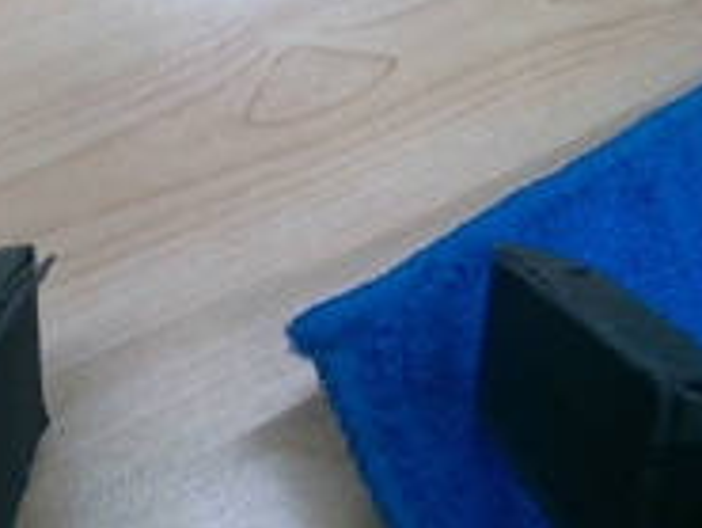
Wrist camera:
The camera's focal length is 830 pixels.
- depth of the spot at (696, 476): 7 cm.
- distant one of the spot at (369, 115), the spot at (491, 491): The spot at (369, 115).
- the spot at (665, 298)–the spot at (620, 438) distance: 5 cm.
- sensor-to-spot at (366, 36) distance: 16 cm.
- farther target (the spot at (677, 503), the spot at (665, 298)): The spot at (665, 298).
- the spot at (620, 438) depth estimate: 8 cm.
